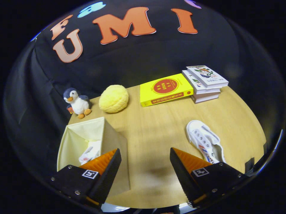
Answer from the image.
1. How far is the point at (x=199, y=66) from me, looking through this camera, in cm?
Somewhere near 52.0 cm.
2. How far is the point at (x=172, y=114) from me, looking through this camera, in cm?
Somewhere near 41.8 cm.
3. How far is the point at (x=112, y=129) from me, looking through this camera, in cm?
Somewhere near 27.5 cm.
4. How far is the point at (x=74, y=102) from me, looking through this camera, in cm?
Somewhere near 50.3 cm.
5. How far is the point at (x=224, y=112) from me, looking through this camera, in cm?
Somewhere near 33.6 cm.
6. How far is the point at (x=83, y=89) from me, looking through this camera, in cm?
Somewhere near 78.3 cm.
